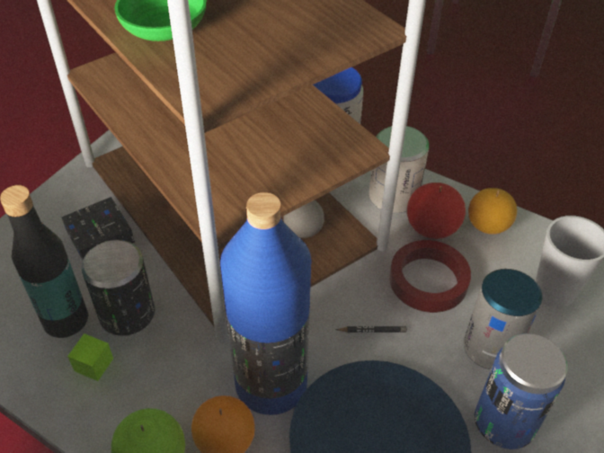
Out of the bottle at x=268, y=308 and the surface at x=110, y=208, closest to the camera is the bottle at x=268, y=308.
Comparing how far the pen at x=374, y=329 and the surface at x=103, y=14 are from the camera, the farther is the pen at x=374, y=329.
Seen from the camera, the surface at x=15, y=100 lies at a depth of 2505 millimetres.
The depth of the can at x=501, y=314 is 796 millimetres.
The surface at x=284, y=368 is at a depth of 764 millimetres.
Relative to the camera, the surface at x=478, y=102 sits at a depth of 2510 millimetres.
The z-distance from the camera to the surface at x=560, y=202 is 2190 millimetres.
